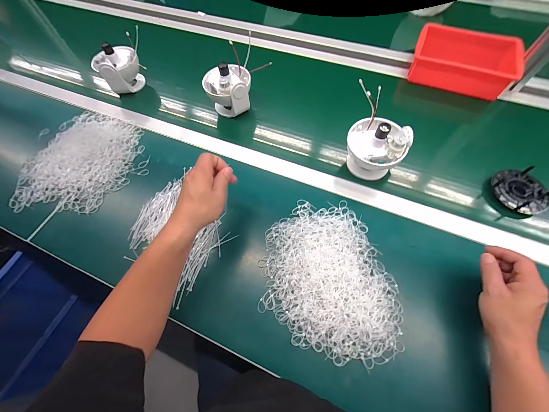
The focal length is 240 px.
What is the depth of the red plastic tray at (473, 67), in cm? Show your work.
Endpoints: (415, 48), (523, 73)
True size ≈ 30.1 cm
Apparent size = √((523 − 415)² + (73 − 48)²) = 111 px
Distance = focal length × true size / apparent size = 240 × 30.1 / 111 = 65.1 cm
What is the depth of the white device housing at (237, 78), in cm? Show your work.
Endpoints: (230, 40), (227, 117)
True size ≈ 20.0 cm
Apparent size = √((230 − 227)² + (117 − 40)²) = 77 px
Distance = focal length × true size / apparent size = 240 × 20.0 / 77 = 62.3 cm
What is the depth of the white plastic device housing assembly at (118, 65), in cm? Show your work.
Endpoints: (91, 66), (143, 66)
True size ≈ 14.9 cm
Apparent size = 143 − 91 = 52 px
Distance = focal length × true size / apparent size = 240 × 14.9 / 52 = 68.8 cm
